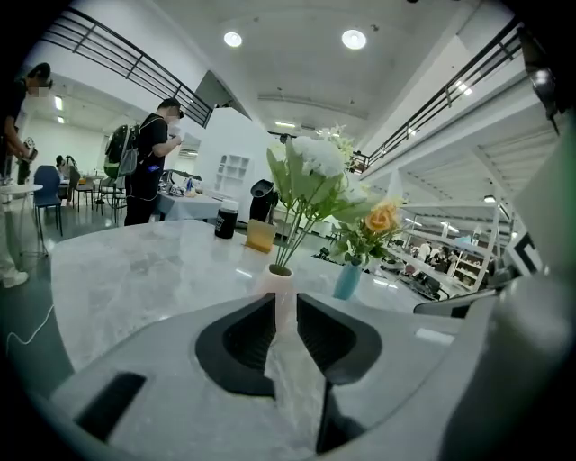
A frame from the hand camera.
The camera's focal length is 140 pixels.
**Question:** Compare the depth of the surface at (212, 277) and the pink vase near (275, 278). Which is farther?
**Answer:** The surface at (212, 277).

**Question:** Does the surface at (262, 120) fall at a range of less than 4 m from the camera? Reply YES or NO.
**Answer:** NO.

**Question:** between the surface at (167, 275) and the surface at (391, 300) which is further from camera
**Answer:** The surface at (391, 300).

